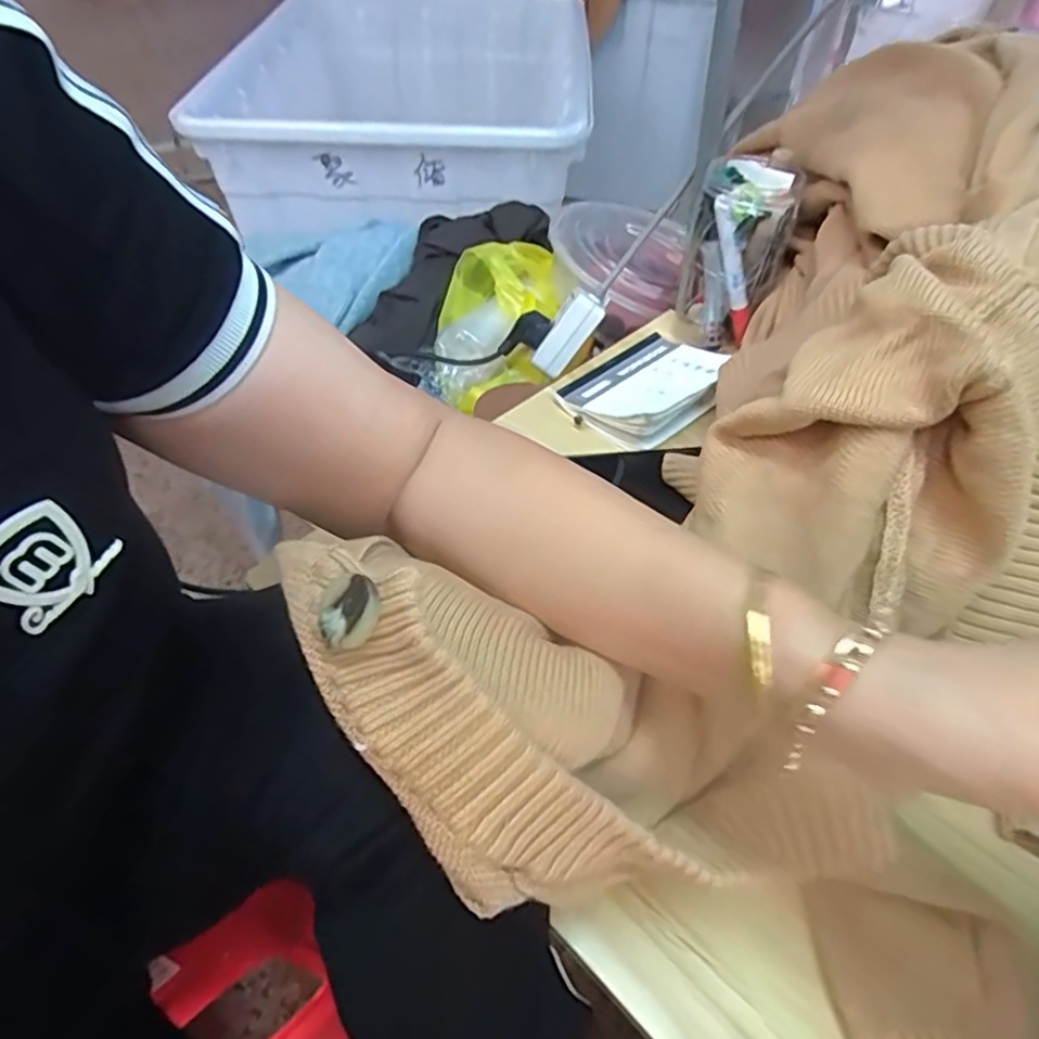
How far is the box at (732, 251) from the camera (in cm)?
61.4
